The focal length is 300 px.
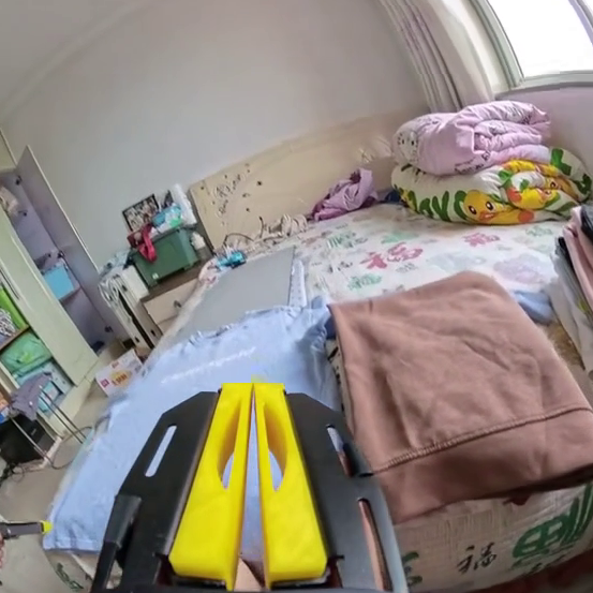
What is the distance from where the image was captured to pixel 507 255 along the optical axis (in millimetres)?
1250

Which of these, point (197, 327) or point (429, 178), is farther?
point (429, 178)

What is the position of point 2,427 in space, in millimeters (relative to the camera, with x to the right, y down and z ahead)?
(-3321, 1211, 2110)

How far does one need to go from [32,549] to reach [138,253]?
3.35m

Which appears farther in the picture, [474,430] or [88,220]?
[88,220]

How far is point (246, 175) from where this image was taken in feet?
11.86

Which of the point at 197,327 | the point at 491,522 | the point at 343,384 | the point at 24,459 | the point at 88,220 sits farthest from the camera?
the point at 88,220

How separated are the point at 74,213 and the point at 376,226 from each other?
3977 millimetres

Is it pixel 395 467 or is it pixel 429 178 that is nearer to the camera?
pixel 395 467

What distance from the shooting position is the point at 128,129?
333.1cm

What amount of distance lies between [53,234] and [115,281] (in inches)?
68.28

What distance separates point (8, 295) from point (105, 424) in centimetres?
333.0

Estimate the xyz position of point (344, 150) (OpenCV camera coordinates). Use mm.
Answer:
(594, -1747, 3504)

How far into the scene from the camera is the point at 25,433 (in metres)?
1.95

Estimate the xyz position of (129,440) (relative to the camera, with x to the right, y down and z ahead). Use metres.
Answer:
(-0.569, 0.461, 0.829)

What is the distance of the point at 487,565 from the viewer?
14.25 inches

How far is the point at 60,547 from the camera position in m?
0.46

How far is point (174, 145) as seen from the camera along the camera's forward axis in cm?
348.0

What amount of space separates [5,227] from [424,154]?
4753mm

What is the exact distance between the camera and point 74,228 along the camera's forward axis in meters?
3.68

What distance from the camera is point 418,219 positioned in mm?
2244

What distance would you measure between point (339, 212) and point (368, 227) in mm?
922

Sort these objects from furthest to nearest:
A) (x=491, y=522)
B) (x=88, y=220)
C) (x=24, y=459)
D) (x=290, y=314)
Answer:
(x=88, y=220) → (x=24, y=459) → (x=290, y=314) → (x=491, y=522)
